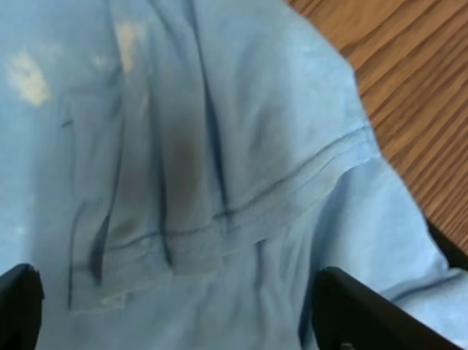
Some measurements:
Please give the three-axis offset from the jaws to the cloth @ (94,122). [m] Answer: In the tool frame, the cloth @ (94,122) is offset from the fingertips by 0.031 m left, 0.012 m up and 0.072 m forward.
